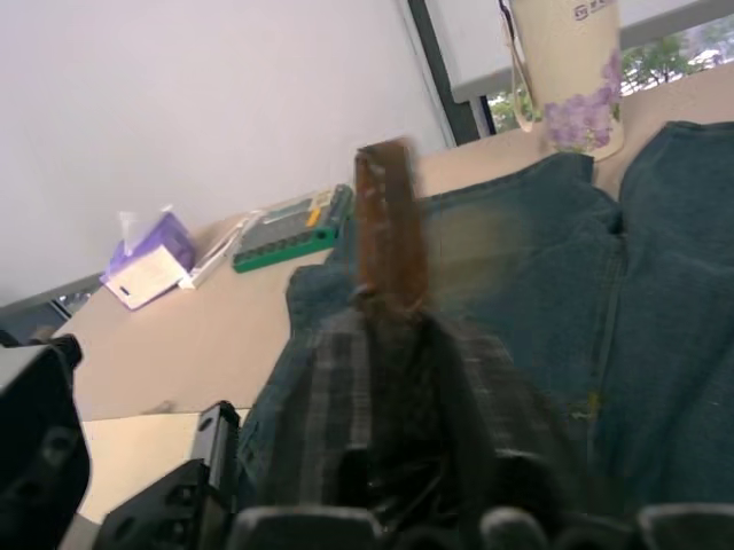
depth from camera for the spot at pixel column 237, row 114 0.82 m
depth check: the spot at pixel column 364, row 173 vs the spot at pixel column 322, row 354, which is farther the spot at pixel column 364, row 173
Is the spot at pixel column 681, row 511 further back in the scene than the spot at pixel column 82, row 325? no
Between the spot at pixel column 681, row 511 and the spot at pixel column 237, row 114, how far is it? 0.88 m
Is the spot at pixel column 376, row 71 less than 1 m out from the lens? yes
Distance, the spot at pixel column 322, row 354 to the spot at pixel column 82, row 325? 0.68 m
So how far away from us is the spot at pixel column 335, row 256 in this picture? 0.46 m
